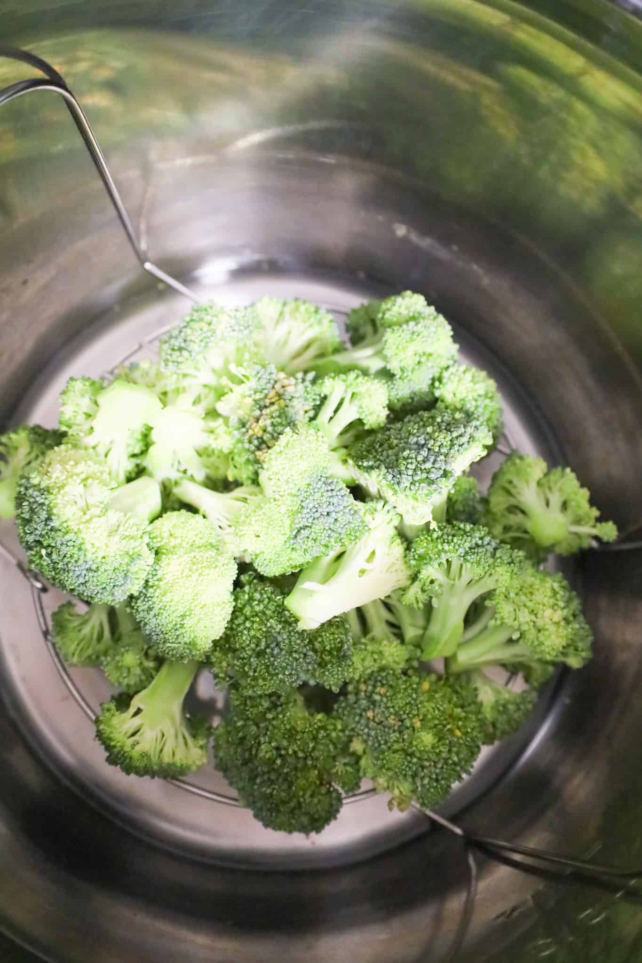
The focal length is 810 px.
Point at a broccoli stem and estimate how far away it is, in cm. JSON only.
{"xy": [168, 690], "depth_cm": 28.6}
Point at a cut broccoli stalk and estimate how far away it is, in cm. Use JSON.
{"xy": [352, 572], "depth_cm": 26.9}
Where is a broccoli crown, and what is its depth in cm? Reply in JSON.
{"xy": [81, 528], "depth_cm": 25.4}
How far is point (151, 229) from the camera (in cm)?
33.7
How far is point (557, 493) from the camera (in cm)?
30.0
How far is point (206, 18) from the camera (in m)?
0.277
